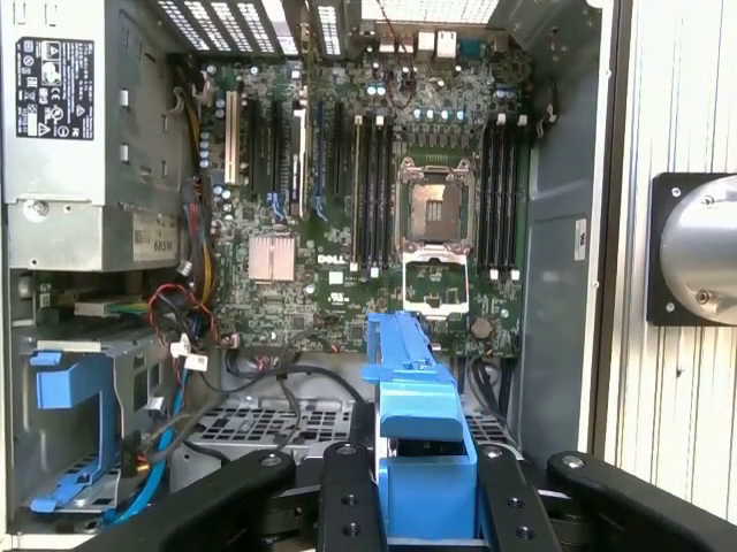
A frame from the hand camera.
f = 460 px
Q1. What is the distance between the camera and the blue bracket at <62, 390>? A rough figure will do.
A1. 0.32 metres

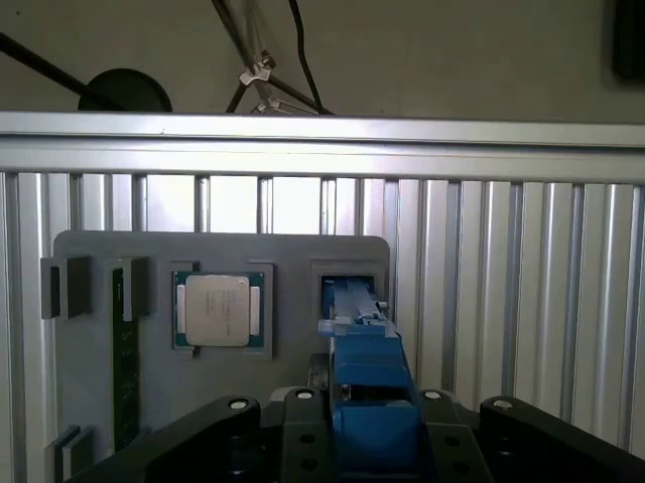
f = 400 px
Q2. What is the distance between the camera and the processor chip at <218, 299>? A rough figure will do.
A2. 0.23 metres

